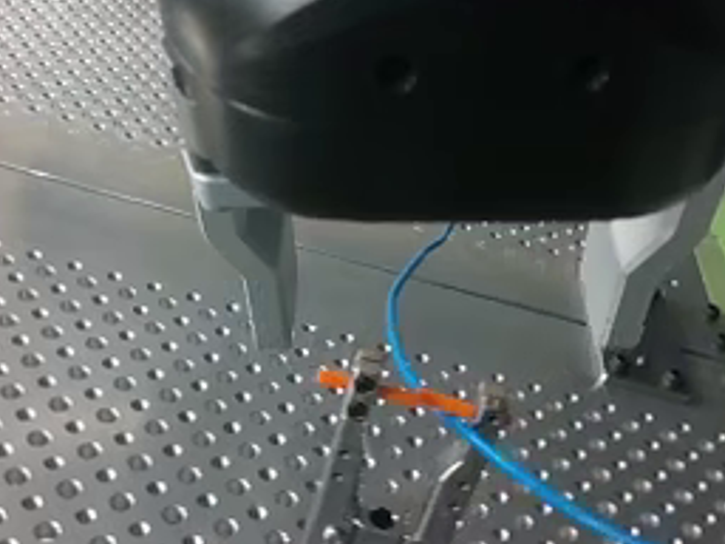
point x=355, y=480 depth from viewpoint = 184 mm.
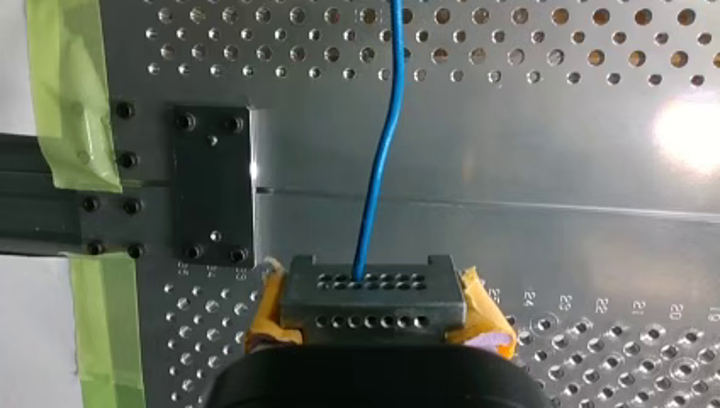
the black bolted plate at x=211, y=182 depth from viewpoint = 315 mm.
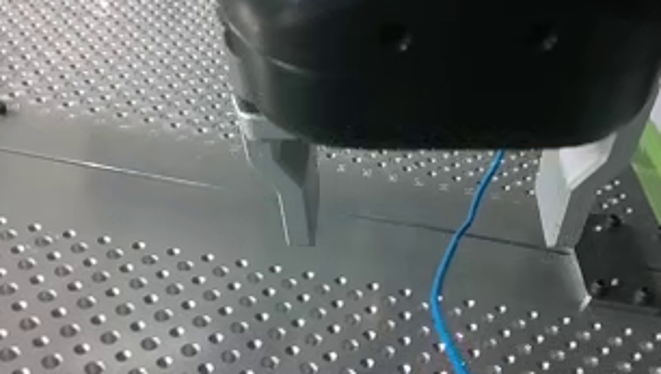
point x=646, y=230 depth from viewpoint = 490 mm.
